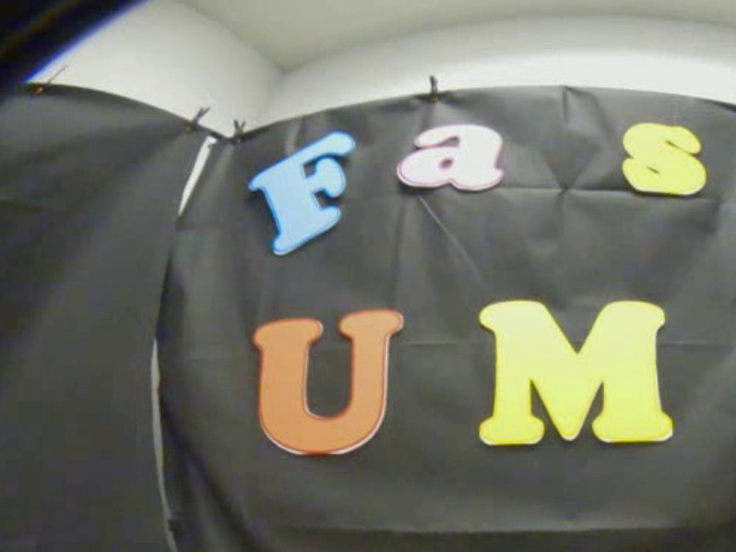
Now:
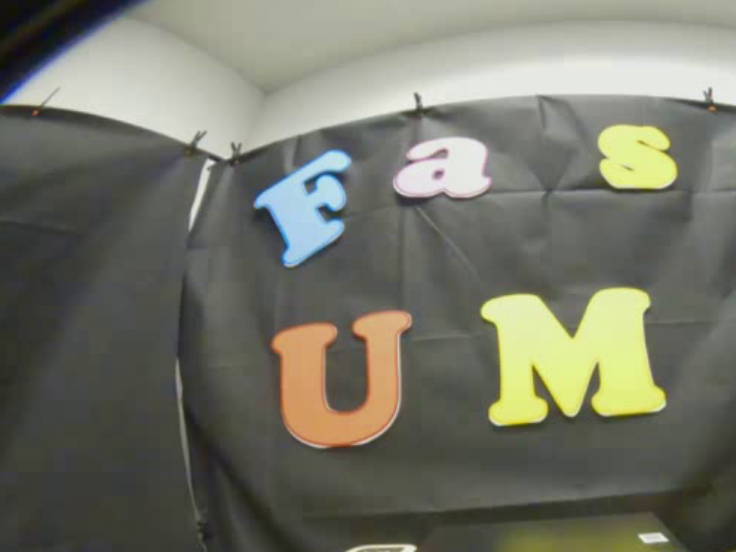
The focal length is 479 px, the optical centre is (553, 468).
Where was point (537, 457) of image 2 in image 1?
[529, 481]
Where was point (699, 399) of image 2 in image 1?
[708, 430]
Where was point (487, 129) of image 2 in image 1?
[504, 118]
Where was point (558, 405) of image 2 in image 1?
[556, 427]
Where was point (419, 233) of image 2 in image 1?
[419, 227]
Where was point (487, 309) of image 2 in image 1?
[486, 315]
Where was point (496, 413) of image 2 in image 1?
[487, 430]
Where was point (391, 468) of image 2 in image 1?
[370, 481]
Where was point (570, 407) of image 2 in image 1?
[568, 429]
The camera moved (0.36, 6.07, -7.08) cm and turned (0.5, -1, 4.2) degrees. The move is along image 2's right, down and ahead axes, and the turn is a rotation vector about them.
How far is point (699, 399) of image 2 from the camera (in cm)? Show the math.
Same point in image 1: (708, 430)
Lens distortion: too large to triangulate
Depth by eye ≈ 90.3 cm
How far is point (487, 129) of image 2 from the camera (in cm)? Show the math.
Same point in image 1: (504, 118)
Lens distortion: too large to triangulate
Depth by eye ≈ 89.3 cm
